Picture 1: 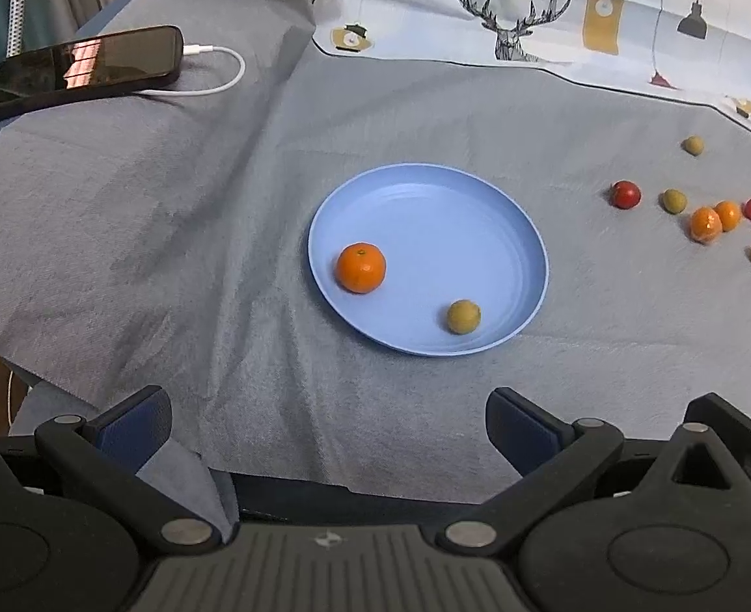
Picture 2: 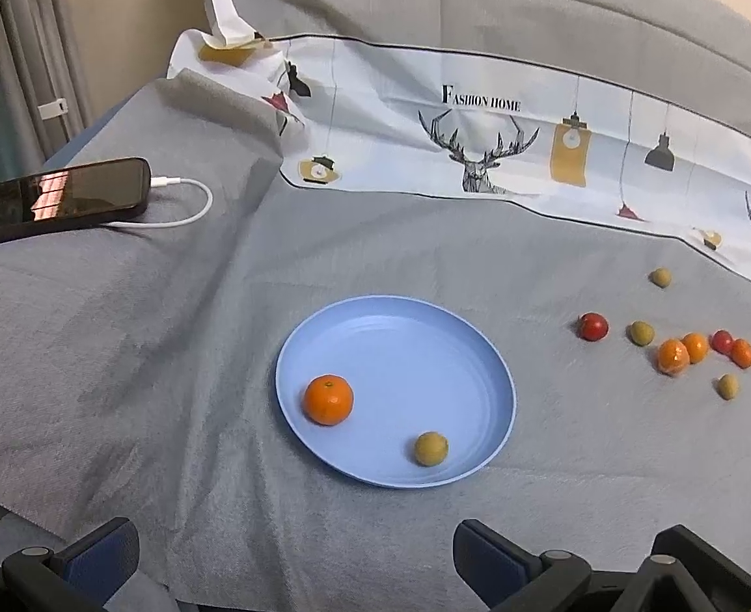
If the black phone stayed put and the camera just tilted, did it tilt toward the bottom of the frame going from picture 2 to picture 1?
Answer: Yes
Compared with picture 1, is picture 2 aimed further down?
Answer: No
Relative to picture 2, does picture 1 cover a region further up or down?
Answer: Down
